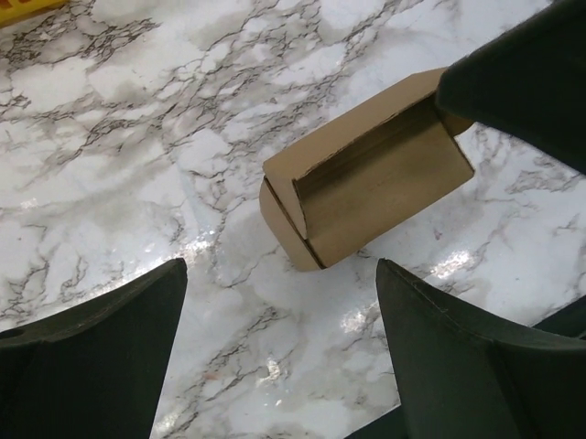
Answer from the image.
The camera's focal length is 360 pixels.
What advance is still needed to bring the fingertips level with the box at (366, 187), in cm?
That'd be 6.2 cm.

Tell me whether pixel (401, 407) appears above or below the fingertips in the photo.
In the photo, pixel (401, 407) is below the fingertips.

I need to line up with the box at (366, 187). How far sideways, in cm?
My estimate is 4.6 cm right.

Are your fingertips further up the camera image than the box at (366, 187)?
No.

